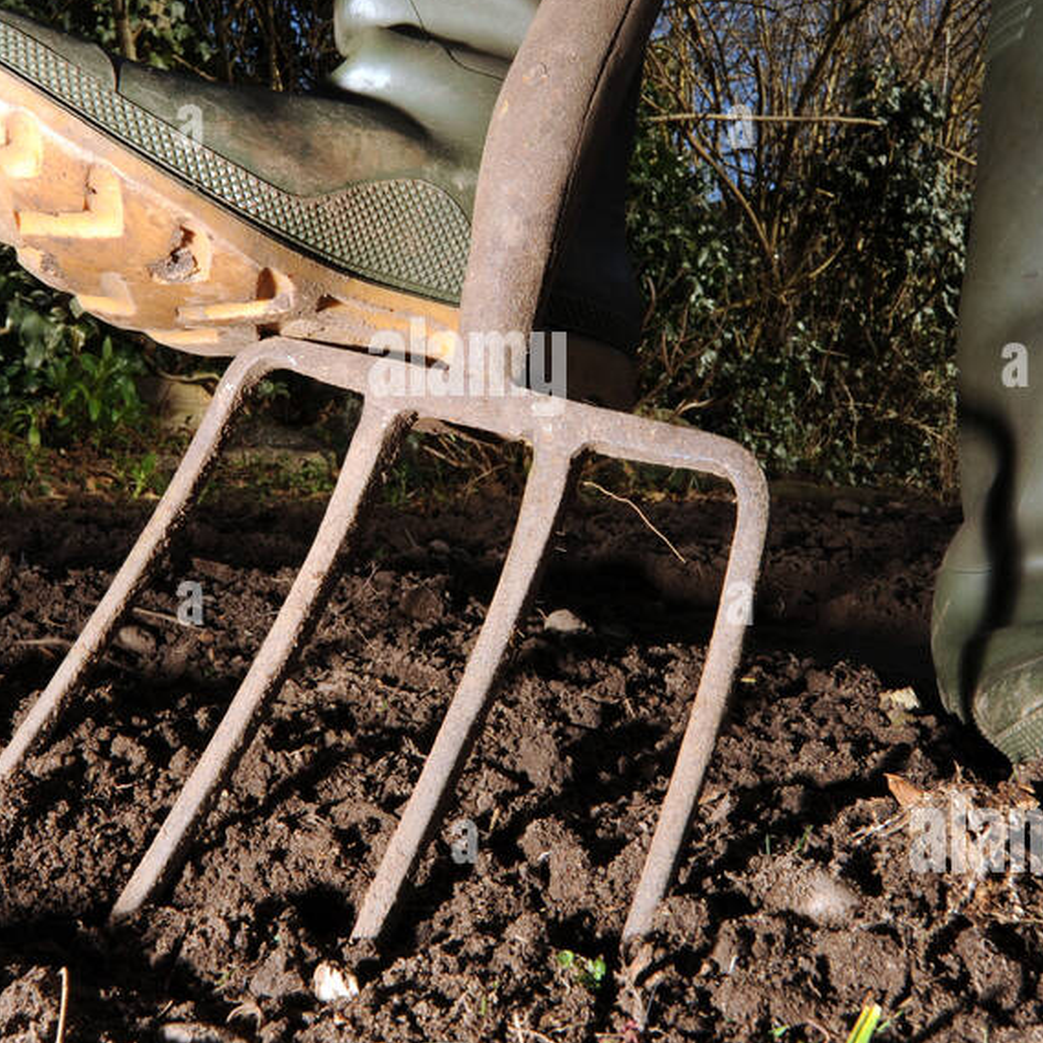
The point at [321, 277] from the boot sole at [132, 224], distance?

2.8 in

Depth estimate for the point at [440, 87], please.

24.8 in

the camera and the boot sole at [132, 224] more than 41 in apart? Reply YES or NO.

NO

